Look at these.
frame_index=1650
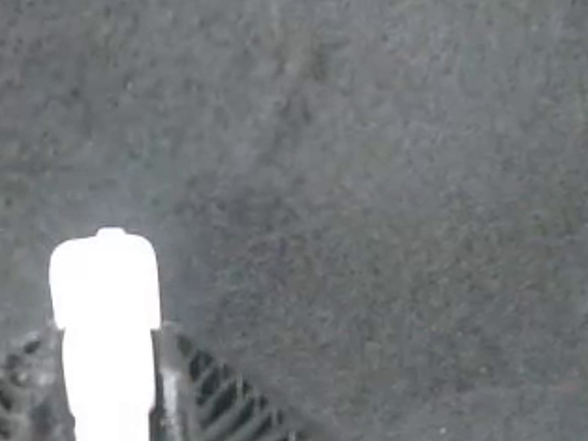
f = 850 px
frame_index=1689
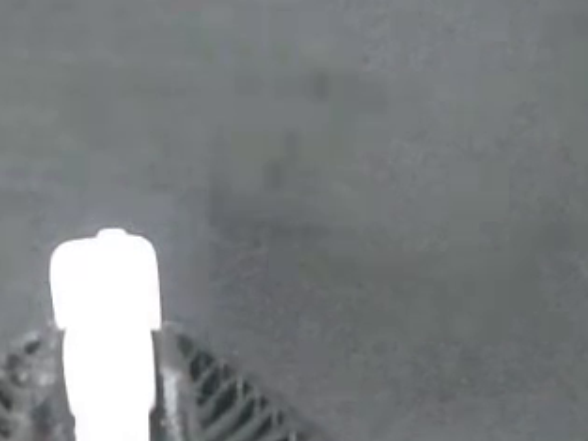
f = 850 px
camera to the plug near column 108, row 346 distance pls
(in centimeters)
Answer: 11.9 centimeters
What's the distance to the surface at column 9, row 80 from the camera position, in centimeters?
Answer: 14.5 centimeters
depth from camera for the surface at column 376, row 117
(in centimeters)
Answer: 16.3 centimeters
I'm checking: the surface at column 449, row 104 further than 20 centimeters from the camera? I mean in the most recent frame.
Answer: no
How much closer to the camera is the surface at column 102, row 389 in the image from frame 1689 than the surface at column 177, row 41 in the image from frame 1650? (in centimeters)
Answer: 2.9 centimeters
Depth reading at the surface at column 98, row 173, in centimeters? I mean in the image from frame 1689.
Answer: 15.1 centimeters
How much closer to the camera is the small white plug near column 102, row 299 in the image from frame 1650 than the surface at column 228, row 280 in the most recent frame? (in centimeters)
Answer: 3.9 centimeters
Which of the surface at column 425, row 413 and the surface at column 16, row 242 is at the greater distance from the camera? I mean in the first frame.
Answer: the surface at column 425, row 413
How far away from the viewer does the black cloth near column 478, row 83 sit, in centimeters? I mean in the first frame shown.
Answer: 16.0 centimeters
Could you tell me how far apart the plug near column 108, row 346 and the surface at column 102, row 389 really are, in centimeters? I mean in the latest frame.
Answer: 0.6 centimeters
